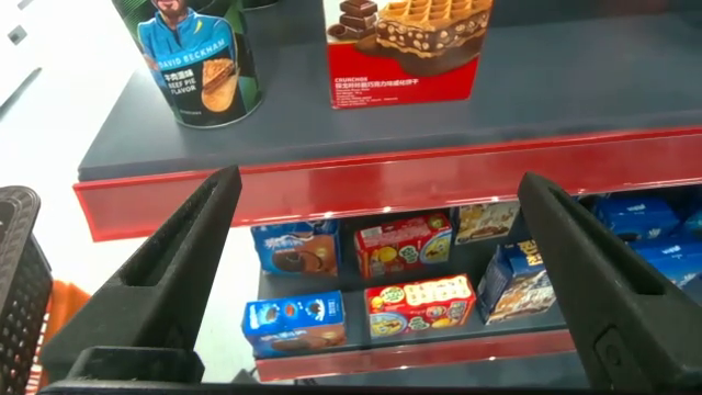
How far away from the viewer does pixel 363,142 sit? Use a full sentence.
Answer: Seen from the camera, pixel 363,142 lies at a depth of 227 mm.
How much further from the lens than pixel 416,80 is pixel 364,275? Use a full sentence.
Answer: Subtracting the depth of pixel 416,80 from that of pixel 364,275 gives 363 mm.
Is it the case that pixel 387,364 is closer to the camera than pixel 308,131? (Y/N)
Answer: N.
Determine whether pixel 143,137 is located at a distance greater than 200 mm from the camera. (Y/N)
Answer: Y.
